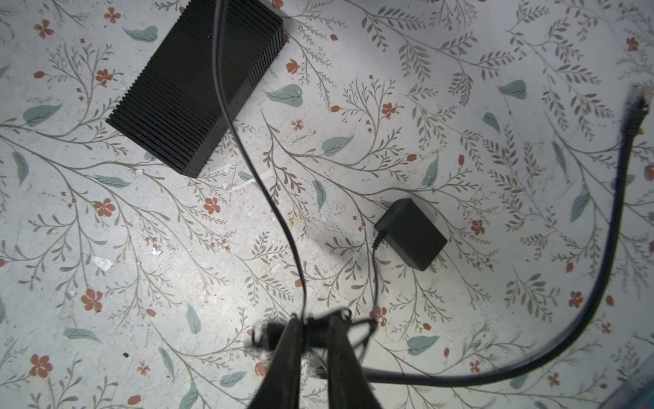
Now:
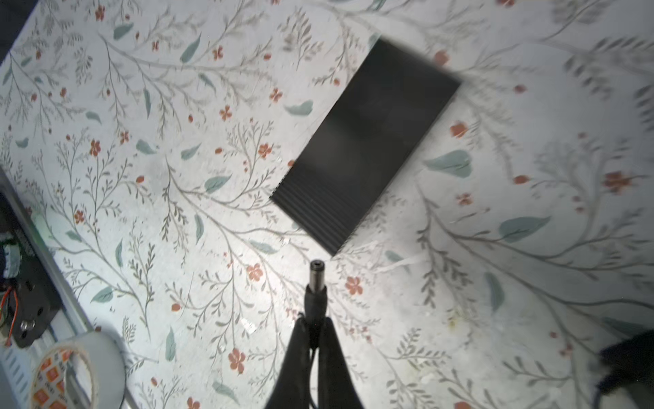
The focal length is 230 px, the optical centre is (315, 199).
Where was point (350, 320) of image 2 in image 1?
[210, 236]
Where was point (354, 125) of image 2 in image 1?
[194, 50]
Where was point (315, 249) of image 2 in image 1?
[172, 177]
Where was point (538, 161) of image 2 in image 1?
[345, 94]
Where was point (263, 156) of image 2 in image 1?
[102, 84]
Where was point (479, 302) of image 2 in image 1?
[310, 203]
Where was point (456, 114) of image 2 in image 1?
[290, 54]
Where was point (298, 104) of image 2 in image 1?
[140, 28]
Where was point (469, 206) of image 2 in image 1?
[301, 130]
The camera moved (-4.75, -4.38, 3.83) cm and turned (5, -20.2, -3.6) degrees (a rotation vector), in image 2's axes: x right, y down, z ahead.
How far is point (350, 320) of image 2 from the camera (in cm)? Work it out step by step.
Match in image 1: (210, 236)
Lens distortion: small, but non-square pixels can throw off triangulation
Depth by eye ≈ 18.1 cm
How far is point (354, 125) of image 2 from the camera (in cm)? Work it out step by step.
Match in image 1: (194, 50)
Lens distortion: small, but non-square pixels can throw off triangulation
Depth by eye ≈ 16.8 cm
